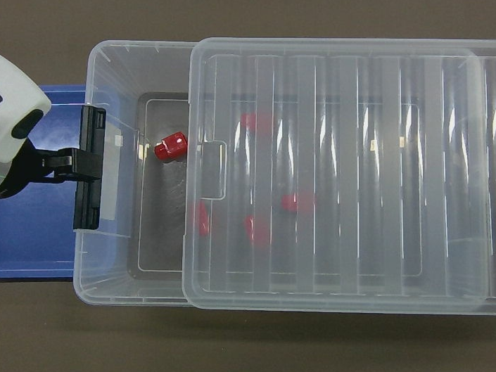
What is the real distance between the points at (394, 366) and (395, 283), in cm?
23.3
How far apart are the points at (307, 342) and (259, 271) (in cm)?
23.3
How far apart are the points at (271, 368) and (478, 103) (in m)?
0.539
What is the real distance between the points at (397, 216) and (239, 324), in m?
0.343
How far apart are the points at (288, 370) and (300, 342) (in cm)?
4.9
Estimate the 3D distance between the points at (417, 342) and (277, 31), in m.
0.608
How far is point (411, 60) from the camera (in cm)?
69.8
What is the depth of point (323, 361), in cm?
82.2
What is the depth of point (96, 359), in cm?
81.9
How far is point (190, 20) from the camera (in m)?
0.891
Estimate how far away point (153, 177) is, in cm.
85.6
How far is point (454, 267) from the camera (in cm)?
66.8
